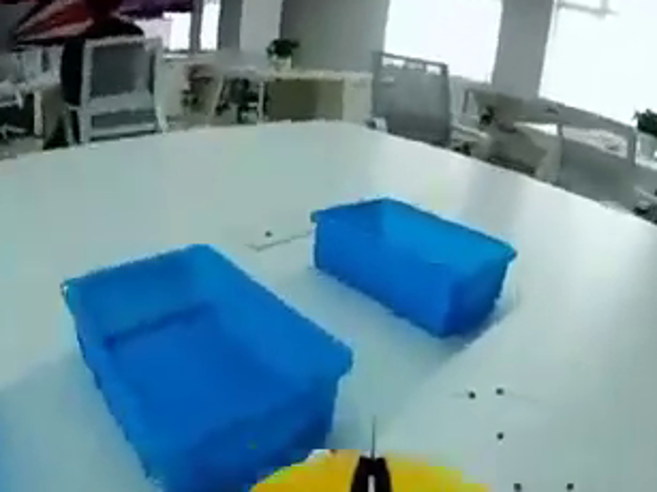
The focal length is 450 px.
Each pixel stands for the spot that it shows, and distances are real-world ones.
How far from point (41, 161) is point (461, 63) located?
15.384 ft

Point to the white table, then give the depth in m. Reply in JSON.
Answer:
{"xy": [647, 339], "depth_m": 0.360}

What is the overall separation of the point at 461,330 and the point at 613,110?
4570 mm

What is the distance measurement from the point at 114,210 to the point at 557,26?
4.802 metres

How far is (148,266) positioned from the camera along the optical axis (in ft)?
0.995

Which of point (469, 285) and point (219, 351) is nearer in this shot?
point (219, 351)

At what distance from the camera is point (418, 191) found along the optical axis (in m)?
0.715

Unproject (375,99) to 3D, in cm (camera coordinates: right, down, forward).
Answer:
(22.8, -72.8, 214.6)

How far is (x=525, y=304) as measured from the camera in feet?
1.337

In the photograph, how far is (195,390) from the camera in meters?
0.263

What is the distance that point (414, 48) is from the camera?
4.774 meters

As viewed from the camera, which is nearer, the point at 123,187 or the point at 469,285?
the point at 469,285

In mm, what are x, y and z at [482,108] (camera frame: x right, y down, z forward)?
(1635, -1489, 4473)

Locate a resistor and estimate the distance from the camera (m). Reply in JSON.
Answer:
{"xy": [371, 443], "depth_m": 0.243}

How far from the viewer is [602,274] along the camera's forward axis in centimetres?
49.3

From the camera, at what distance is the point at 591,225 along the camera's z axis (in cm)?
67.3

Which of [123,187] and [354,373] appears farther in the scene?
[123,187]

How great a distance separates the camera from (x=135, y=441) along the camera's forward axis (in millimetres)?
192

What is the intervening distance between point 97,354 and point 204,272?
126 millimetres
